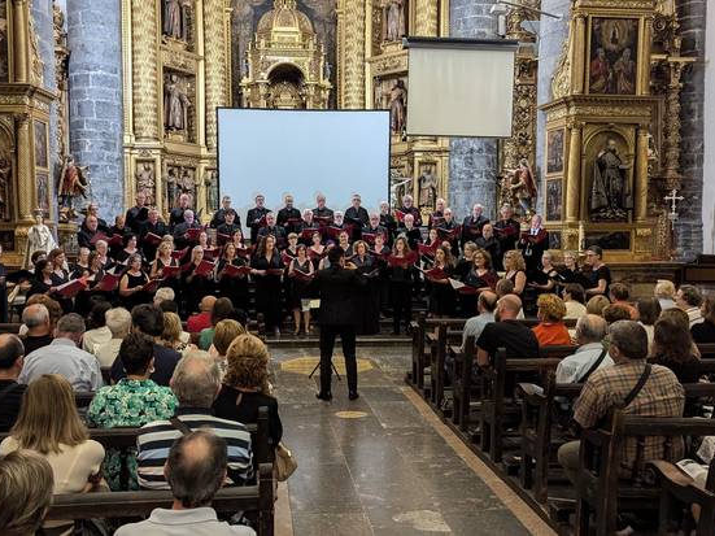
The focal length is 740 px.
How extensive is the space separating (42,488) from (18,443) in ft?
4.07

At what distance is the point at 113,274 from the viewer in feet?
33.4

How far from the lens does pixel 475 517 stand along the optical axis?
16.0 feet

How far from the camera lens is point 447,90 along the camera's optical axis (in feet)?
43.6

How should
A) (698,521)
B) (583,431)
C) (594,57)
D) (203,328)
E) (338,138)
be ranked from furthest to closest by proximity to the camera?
1. (338,138)
2. (594,57)
3. (203,328)
4. (583,431)
5. (698,521)

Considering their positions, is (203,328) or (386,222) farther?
(386,222)

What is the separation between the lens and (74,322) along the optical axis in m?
5.02

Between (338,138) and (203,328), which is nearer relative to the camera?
(203,328)

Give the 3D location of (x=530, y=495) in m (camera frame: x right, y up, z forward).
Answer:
(1.19, -1.57, 5.20)

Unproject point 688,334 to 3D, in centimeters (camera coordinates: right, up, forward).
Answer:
(207, -42, 476)

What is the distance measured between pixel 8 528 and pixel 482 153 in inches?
680

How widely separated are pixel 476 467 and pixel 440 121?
8596 mm

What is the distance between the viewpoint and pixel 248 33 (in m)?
24.5

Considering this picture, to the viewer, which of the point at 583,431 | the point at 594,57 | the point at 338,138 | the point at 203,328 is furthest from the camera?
the point at 338,138

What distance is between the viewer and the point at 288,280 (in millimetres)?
12152

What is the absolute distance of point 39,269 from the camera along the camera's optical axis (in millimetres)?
9419

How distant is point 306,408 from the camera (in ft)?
24.7

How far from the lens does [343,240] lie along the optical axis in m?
11.5

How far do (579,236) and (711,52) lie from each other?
5391 mm

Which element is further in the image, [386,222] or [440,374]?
[386,222]

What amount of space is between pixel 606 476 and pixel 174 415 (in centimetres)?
224

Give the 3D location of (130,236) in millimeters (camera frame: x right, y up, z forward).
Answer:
(-3575, 490, 11468)

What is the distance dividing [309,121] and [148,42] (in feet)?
17.8
